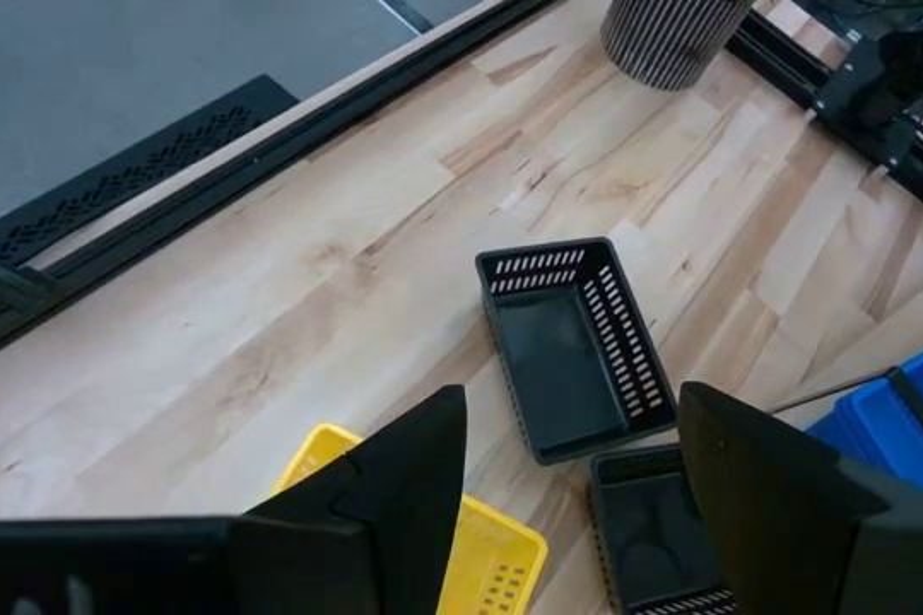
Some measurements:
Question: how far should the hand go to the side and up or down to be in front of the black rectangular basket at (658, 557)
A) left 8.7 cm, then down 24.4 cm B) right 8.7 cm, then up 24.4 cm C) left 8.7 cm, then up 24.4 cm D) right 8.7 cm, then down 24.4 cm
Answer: D) right 8.7 cm, then down 24.4 cm

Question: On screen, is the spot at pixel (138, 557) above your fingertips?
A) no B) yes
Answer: A) no

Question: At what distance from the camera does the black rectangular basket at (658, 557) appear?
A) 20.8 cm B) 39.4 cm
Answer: B) 39.4 cm

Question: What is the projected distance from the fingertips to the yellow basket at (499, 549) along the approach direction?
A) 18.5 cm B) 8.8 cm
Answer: A) 18.5 cm

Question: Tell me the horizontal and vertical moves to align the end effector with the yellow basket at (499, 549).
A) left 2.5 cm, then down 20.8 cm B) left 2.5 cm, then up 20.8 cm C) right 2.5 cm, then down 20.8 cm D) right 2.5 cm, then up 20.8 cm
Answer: A) left 2.5 cm, then down 20.8 cm

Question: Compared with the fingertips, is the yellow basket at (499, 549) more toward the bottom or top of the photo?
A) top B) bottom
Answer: B) bottom

